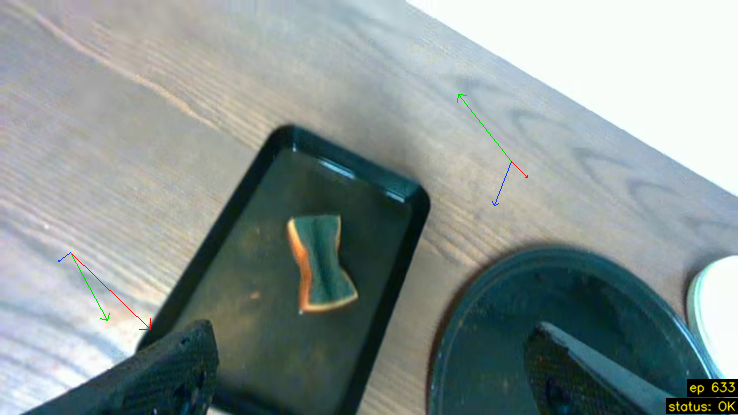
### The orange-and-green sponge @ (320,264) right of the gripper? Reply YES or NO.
NO.

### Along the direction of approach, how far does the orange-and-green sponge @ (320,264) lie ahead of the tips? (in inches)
Around 9.1 inches.

